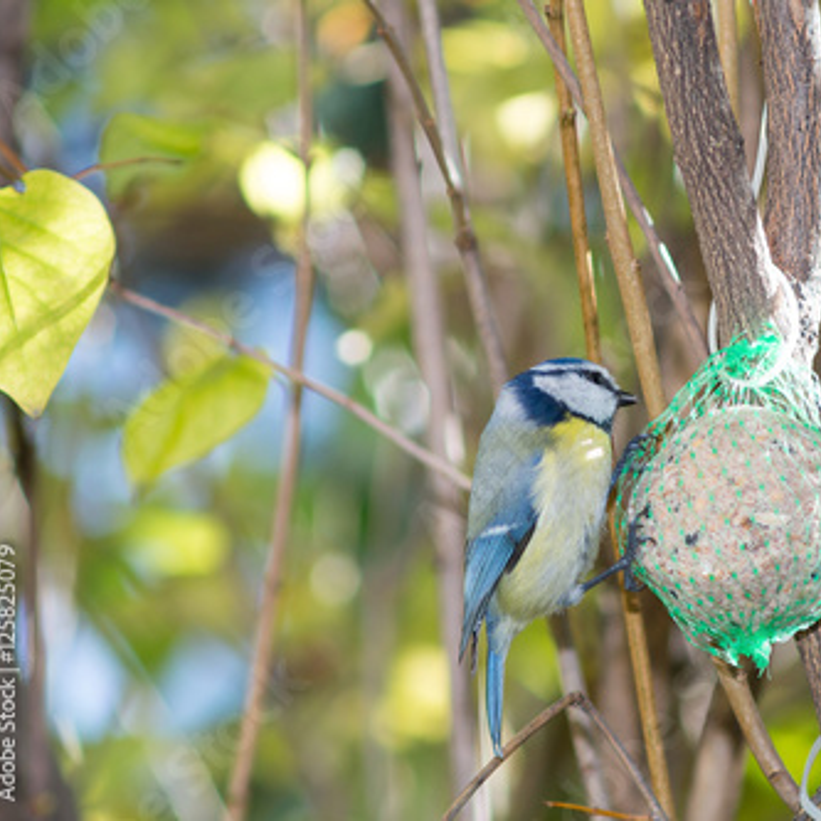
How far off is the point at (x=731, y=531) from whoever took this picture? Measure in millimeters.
467
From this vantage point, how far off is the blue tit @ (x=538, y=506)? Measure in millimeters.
574
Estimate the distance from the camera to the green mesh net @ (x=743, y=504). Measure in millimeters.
467
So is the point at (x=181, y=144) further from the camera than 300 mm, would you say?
yes
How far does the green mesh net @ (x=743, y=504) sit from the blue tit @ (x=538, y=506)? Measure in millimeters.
120
